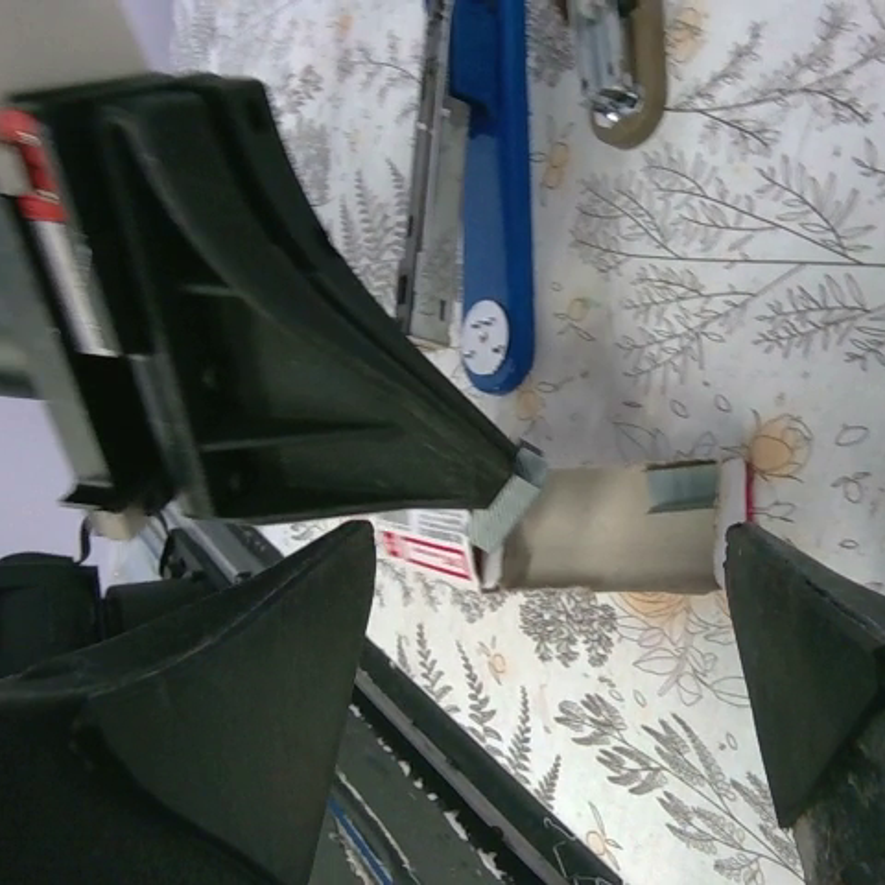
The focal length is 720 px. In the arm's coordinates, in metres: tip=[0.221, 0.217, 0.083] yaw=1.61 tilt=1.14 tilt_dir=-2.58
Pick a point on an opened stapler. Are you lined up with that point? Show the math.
Opened stapler: pixel (493, 205)
Spot straight below the gripper: (757, 523)
Error right in the image ≈ -0.103 m
Error up in the image ≈ 0.115 m
Image right, in the arm's axes = (cos(yaw), sin(yaw)) = (cos(1.61), sin(1.61)) = (-0.039, 0.999)
Image up, in the arm's axes = (-sin(yaw), cos(yaw)) = (-0.999, -0.039)
Move = error right × image right + error up × image up = -0.103 × (-0.039, 0.999) + 0.115 × (-0.999, -0.039) = (-0.111, -0.107) m
Target = tip + move = (0.221, 0.217) + (-0.111, -0.107) = (0.110, 0.110) m
Distance to move = √((-0.111)² + (-0.107)²) = 0.154 m
Lined up (within 0.02 m)? 0.154 ≥ 0.02, so no
